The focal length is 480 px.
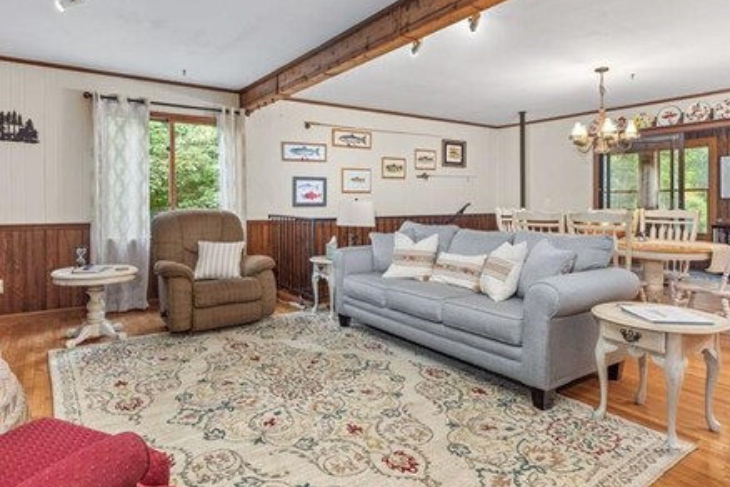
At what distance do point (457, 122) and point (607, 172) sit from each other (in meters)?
2.36

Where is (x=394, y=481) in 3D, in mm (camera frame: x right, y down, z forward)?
(117, 957, 2000)

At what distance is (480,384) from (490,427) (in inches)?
21.5

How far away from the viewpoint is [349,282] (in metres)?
4.13

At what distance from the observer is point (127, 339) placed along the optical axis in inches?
153

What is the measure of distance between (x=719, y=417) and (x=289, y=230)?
4.25 m

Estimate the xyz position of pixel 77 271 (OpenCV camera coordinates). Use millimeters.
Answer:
(-2280, 212, 3823)

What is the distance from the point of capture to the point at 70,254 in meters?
4.80

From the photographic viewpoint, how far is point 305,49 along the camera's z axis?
13.8ft

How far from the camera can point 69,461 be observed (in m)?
1.05

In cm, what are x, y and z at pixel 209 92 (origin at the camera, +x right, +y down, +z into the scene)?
(-180, -175, 550)

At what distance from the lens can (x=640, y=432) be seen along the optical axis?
2.41 m

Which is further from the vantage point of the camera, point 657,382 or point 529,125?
point 529,125

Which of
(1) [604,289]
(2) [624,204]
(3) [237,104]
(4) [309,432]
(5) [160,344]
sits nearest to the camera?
(4) [309,432]

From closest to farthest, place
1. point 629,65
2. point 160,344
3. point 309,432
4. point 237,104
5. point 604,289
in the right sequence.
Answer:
point 309,432
point 604,289
point 160,344
point 629,65
point 237,104

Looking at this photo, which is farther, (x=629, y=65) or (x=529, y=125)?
(x=529, y=125)

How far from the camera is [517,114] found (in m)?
7.24

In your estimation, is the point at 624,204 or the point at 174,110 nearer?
the point at 174,110

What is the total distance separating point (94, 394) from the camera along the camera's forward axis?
283cm

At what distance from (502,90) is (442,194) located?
2.30m

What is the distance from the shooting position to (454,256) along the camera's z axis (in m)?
3.68

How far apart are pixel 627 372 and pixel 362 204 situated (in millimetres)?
2567

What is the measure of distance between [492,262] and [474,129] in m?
5.29
